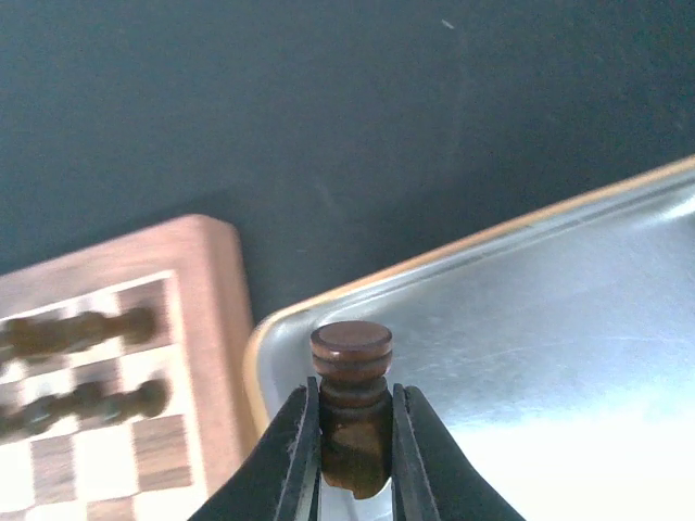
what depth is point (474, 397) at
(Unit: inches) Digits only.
6.5

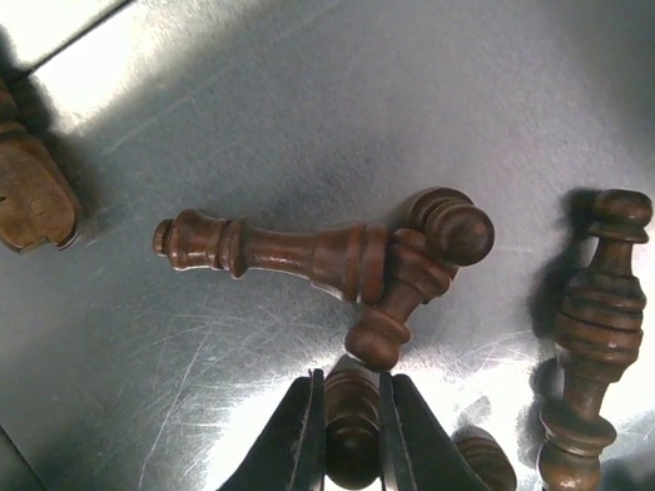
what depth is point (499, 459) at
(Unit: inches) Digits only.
4.3

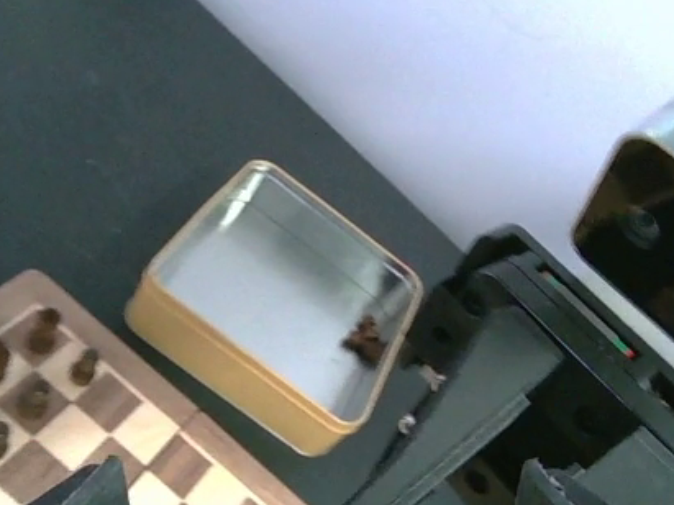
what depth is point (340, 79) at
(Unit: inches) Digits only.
30.5

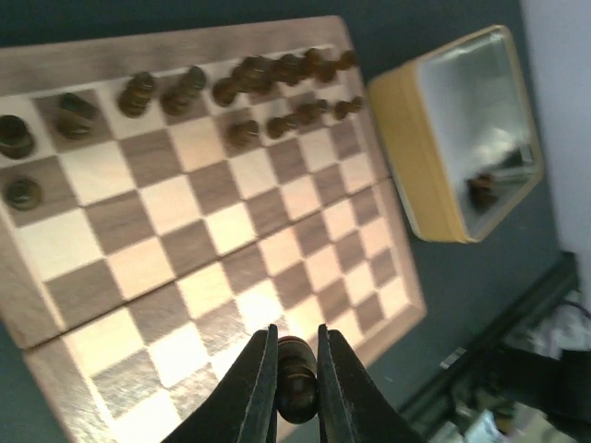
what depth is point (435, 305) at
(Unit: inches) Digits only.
15.9

